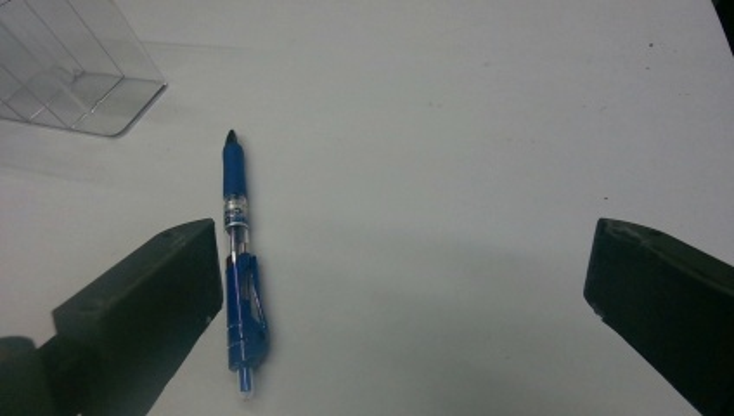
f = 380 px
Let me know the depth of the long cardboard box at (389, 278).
No long cardboard box visible
Is a pen visible? (yes/no)
Yes
what is distance of point (182, 65) to the camera
~28.5 centimetres
